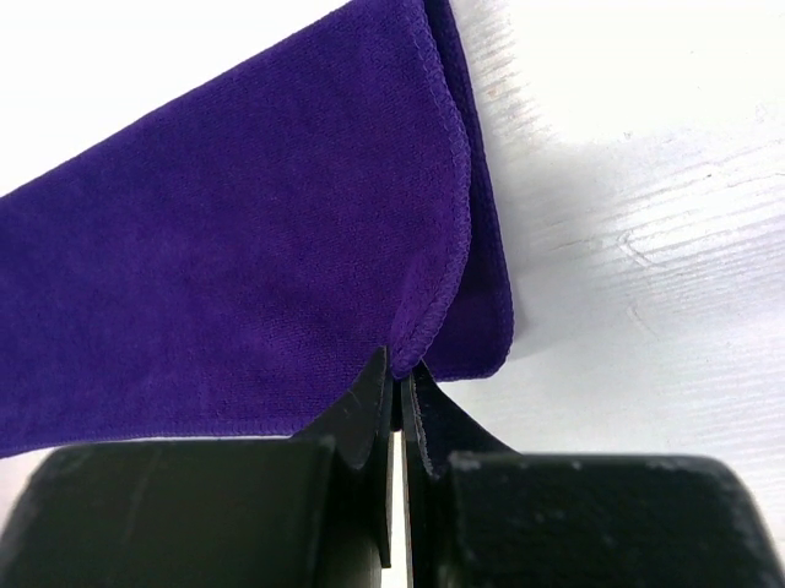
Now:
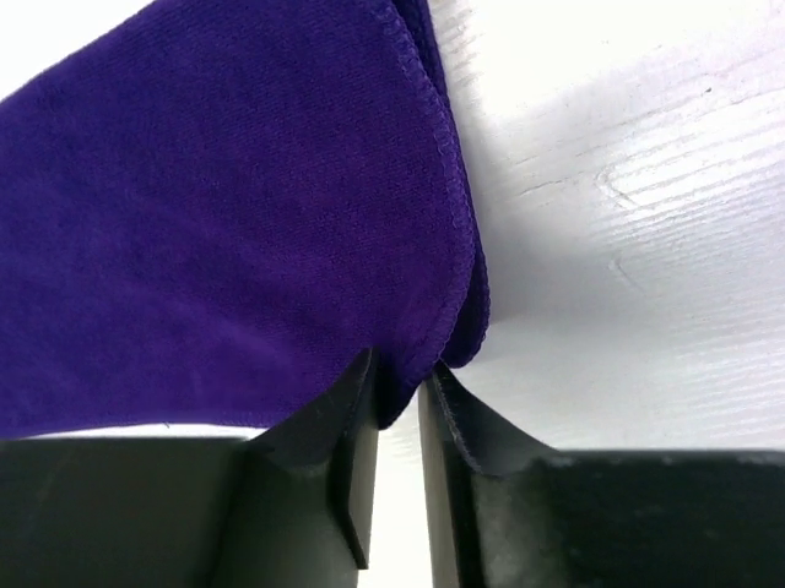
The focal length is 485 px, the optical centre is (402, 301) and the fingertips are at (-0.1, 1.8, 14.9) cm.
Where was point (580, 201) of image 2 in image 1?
[604, 257]
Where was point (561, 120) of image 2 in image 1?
[589, 192]
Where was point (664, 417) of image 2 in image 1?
[673, 445]
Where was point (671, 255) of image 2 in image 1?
[679, 305]
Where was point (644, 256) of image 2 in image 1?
[656, 305]
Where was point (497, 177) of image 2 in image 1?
[534, 233]
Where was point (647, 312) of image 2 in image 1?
[658, 353]
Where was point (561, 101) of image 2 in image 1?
[589, 177]
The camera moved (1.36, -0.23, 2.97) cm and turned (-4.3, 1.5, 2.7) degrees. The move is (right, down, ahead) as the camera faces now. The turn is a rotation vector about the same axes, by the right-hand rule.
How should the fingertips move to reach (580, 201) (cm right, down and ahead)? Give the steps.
In image 1: (604, 257)
Lens distortion: small, but the parallax is too slight for a reliable depth
Depth by eye ≈ 14.0 cm
Right of the camera = (x - centre x) * depth / focal length = (580 - 402) * 14.0 / 485 = 5.1 cm
Down from the camera = (y - centre y) * depth / focal length = (201 - 301) * 14.0 / 485 = -2.9 cm
Offset = (right, down, depth) - fingertips = (5.1, -2.9, 14.0) - (-0.1, 1.8, 14.9) = (5.2, -4.7, -0.9) cm
Is that point where the fingertips would close? no
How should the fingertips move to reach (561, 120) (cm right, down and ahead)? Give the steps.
In image 1: (589, 192)
Lens distortion: small
Corrected for the turn = (589, 192) rotated by (4.3, -1.5, -2.7) degrees = (572, 146)
Shift in y = 146 - 120 = 26 px
Pixels from centre = 146 - 301 = -155 px
Depth = (focal length * move down - pixels from centre * move ahead) / shift = (485 * (-0.23) - (-155) * 2.97) / 26 = (-111.55 - (-460.35)) / 26 = 348.8 / 26 = 13.4 cm
Right of the camera = (x - centre x) * depth / focal length = (561 - 402) * 13.4 / 485 = 4.4 cm
Down from the camera = (y - centre y) * depth / focal length = (120 - 301) * 13.4 / 485 = -5.0 cm
Offset = (right, down, depth) - fingertips = (4.4, -5.0, 13.4) - (-0.1, 1.8, 14.9) = (4.5, -6.8, -1.5) cm
Is that point where the fingertips would close? no
